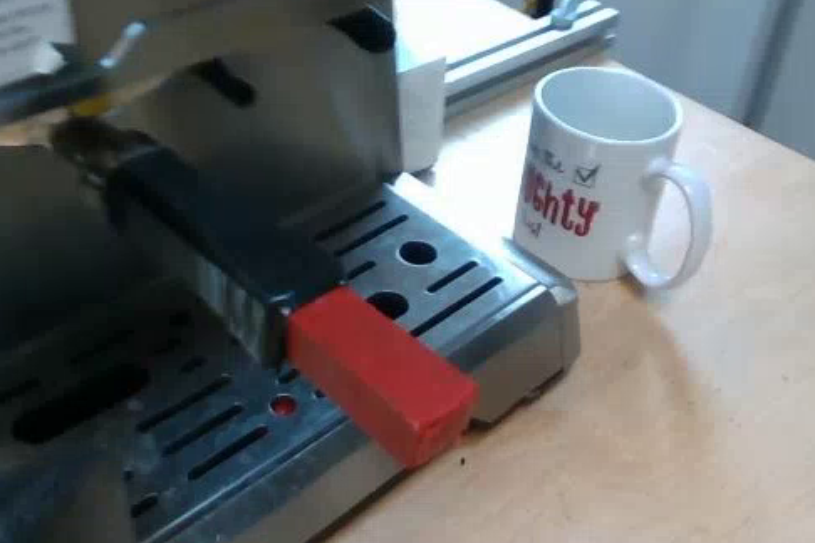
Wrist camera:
A snug case is made for the mug and another for the red-ended handle. Which case should the gripper reach for to store the mug, the smaller box or the bigger box? Answer: the bigger box
Is the mug closer to the right or left edge of the photo? Answer: right
Suppose the length of the red-ended handle minus the length of the mug came out below zero. Must something have gone wrong? Answer: no
Suppose the mug gets packed so it sits right over the red-ended handle. In the photo, does the mug move right or left? Answer: left
